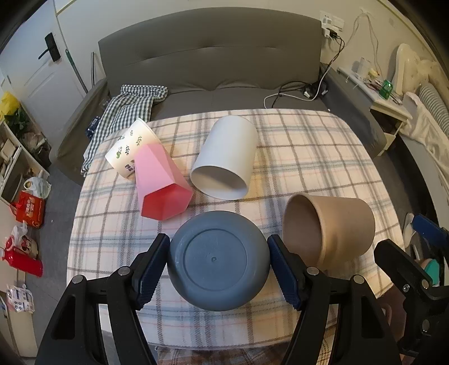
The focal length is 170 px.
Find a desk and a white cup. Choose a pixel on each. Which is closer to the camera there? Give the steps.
Desk: pixel (308, 157), depth ≈ 25.7 cm
White cup: pixel (224, 157), depth ≈ 17.8 cm
Compare the depths: 17.8 < 25.7
Closer to the camera: white cup
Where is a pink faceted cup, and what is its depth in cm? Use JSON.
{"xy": [161, 185], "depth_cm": 17.4}
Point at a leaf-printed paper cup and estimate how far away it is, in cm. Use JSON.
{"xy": [131, 146], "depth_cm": 22.2}
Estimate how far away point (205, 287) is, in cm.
8.6
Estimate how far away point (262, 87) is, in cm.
74.1
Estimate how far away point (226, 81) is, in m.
0.723
